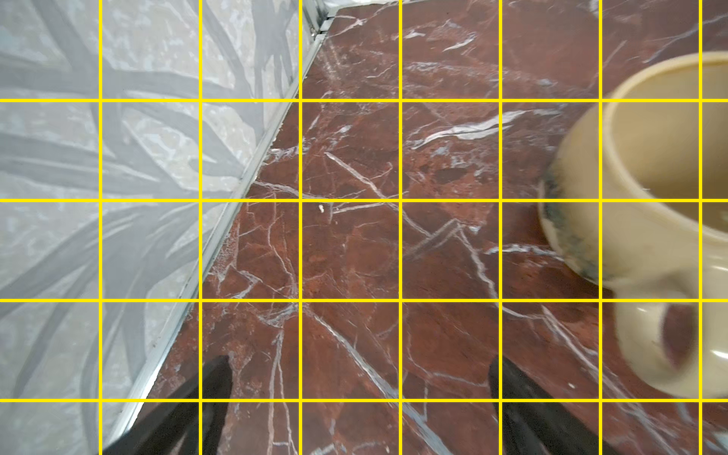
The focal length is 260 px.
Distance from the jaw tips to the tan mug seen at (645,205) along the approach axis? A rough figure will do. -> 3 cm or so.
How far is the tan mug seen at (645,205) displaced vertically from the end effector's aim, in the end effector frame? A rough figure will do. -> Should be 5 cm up.
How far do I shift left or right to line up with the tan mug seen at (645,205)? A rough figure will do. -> Estimate: 11 cm right.
